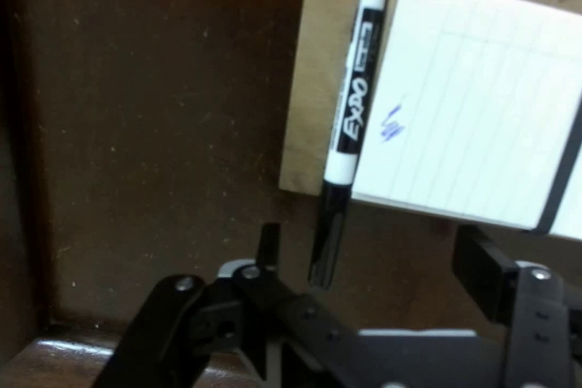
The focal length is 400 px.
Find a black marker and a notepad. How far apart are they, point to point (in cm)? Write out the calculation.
Black marker: pixel (363, 50), depth ~ 13.1 cm
Notepad: pixel (487, 60), depth ~ 12.8 cm
Gap across the image ~ 4.0 cm
Depth gap = 13.1 - 12.8 = 0.3 cm
Distance = sqrt(gap across the image**2 + depth gap**2) = sqrt(4.0**2 + 0.3**2) = 4.0 cm
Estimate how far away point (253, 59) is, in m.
0.154
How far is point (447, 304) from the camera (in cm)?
19.1
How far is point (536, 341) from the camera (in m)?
0.084
